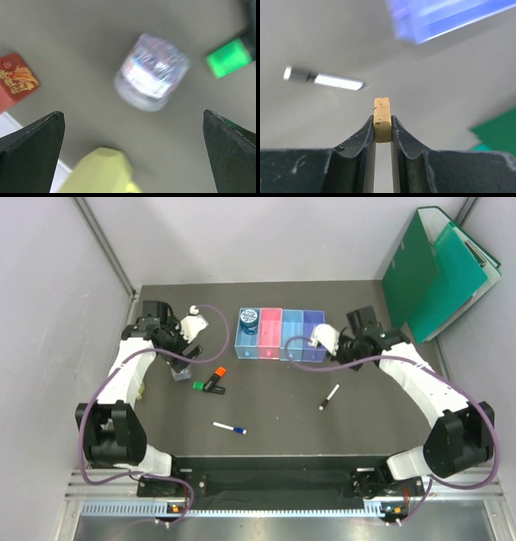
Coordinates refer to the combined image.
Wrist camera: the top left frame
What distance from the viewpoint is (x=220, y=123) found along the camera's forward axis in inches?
4.68

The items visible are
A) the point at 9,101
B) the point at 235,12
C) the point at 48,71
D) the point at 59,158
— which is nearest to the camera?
the point at 235,12

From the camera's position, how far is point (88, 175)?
28.1 centimetres

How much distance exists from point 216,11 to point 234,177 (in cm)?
17.5

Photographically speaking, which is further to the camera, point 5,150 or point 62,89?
point 62,89

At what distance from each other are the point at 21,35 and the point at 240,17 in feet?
0.84

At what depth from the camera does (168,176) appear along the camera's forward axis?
13.07 inches

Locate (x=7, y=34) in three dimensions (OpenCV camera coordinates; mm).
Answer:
(-158, -81, 311)

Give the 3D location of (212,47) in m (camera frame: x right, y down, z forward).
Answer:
(0.087, -0.050, 0.243)

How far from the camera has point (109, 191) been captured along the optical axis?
27.1cm

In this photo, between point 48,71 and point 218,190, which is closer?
point 218,190

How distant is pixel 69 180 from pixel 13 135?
0.19 metres

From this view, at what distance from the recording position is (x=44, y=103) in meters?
0.34

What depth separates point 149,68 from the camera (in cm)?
21.7

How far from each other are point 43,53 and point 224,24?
21.8 cm

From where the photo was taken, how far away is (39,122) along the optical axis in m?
0.12

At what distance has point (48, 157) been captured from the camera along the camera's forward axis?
126 millimetres
